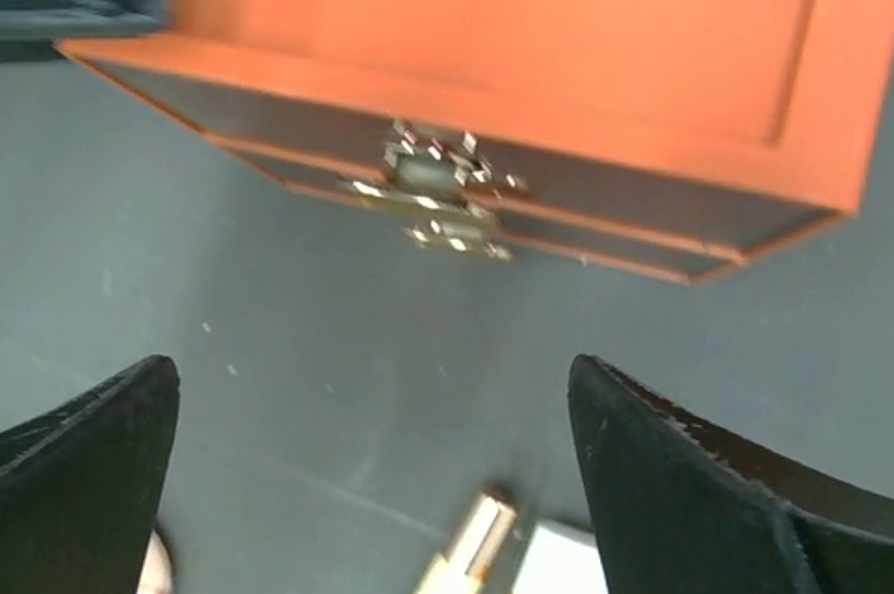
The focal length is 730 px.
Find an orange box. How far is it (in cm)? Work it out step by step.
Position in the image: (647, 12)
Endpoints: (67, 51), (893, 51)
Span in pixels = 893 - 67 = 826 px
Real span ≈ 15.9 cm
Distance from the camera = focal length × real span / span in pixels = 730 × 15.9 / 826 = 14.1 cm
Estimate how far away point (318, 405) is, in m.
0.29
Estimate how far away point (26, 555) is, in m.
0.09
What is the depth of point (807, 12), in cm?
13.0
